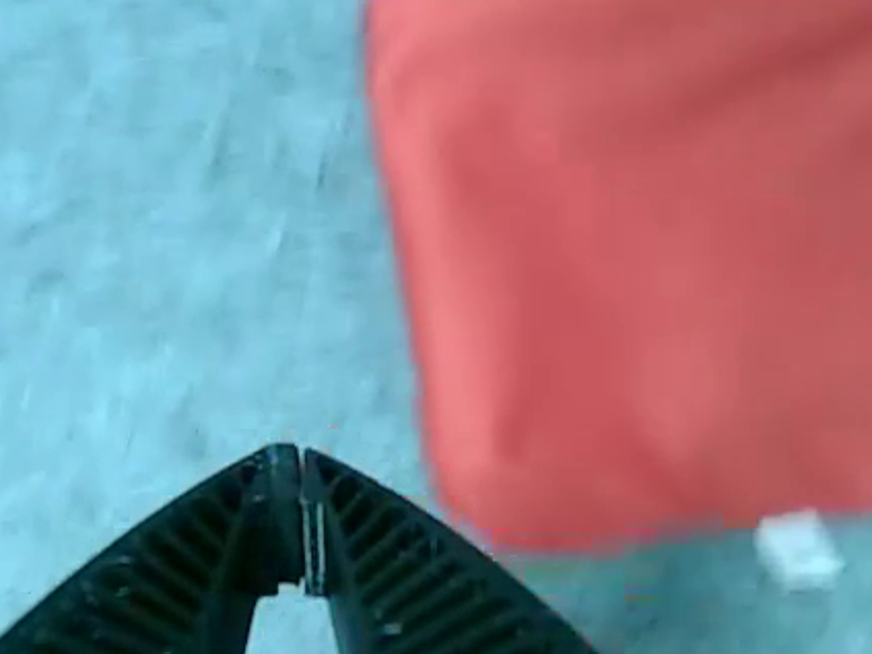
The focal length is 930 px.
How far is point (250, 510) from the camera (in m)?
0.113
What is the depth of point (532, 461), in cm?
25.2
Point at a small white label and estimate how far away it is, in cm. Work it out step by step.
Position in the image: (794, 541)
Endpoints: (768, 569), (828, 536)
Size in pixels = sqrt((828 - 768)^2 + (569 - 536)^2) = 68 px
Physical size: about 1.9 cm
Depth = focal length * physical size / size in pixels = 930 * 1.9 / 68 = 26.0 cm
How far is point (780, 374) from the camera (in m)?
0.252
